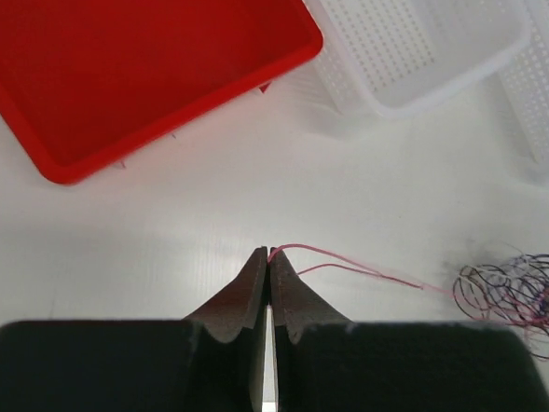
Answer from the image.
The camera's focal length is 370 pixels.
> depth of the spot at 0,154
around 13.4in
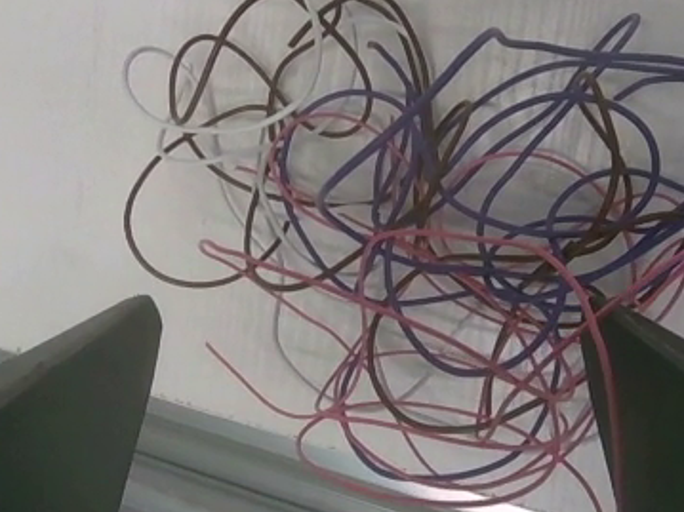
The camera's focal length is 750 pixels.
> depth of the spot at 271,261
around 10.2in
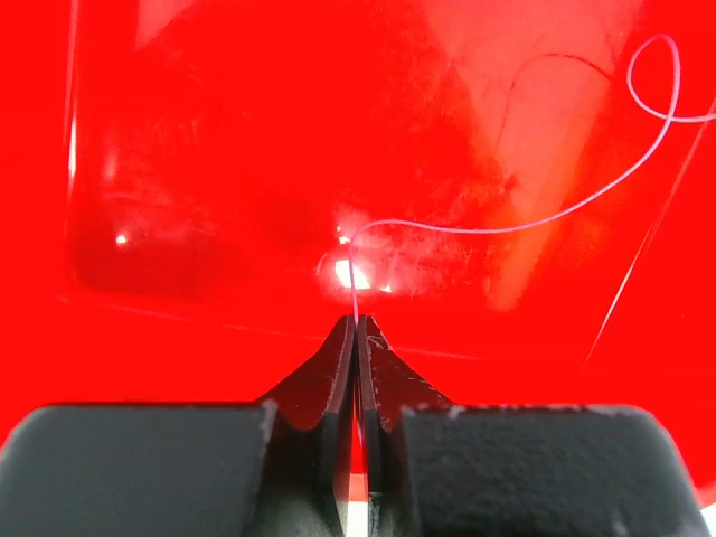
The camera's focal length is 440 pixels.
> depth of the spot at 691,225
around 7.6in
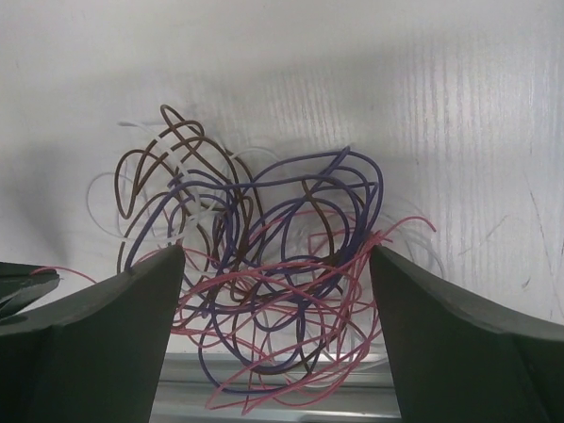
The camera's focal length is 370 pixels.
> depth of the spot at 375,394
around 8.9in
